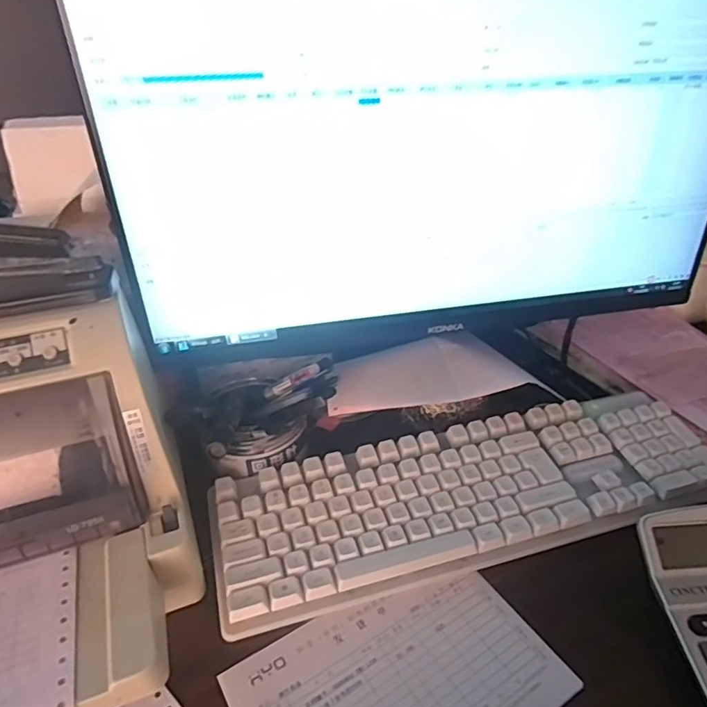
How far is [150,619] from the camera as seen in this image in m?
0.303

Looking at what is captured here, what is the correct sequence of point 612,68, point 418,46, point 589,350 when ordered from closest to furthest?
point 418,46, point 612,68, point 589,350

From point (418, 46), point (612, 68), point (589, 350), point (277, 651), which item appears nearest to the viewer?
point (277, 651)

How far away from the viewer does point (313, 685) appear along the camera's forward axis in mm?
328

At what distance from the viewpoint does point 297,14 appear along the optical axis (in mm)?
376

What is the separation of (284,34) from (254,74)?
0.033 meters

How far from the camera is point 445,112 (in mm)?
427

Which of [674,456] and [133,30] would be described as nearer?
[133,30]

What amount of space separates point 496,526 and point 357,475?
0.119 metres

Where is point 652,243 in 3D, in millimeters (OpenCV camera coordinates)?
(300, -108, 531)

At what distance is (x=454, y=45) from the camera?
0.406m

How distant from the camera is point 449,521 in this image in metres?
0.404

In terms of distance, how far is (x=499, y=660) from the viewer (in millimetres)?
336

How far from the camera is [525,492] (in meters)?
0.425

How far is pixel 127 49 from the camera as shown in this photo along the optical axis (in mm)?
366

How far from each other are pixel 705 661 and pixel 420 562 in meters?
0.187

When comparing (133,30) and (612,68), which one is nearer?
(133,30)

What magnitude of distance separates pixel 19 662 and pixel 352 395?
0.977ft

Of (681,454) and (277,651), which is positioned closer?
(277,651)

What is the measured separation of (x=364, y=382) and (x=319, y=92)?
23.9 centimetres

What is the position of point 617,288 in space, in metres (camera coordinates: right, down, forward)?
(0.273, -0.065, 0.545)

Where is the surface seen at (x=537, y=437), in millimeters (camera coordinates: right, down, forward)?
(168, 78, 472)

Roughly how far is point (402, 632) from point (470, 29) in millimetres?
439
